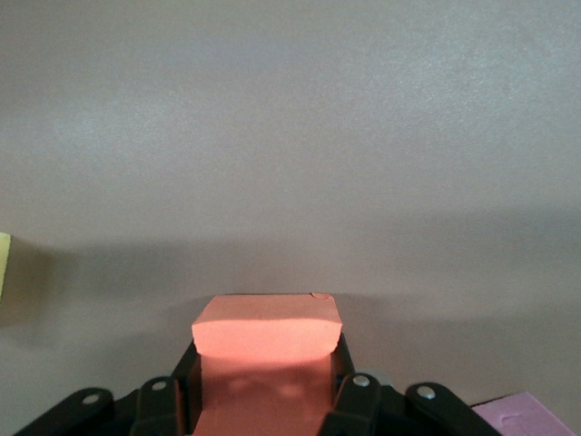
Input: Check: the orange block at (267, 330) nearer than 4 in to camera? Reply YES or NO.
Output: NO
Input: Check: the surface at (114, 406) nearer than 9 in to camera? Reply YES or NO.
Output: YES
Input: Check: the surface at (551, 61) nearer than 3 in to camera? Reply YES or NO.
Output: NO
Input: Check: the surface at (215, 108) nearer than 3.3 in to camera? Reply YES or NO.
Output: NO
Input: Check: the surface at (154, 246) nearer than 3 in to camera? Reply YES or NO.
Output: NO
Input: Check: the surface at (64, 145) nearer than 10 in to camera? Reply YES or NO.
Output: YES
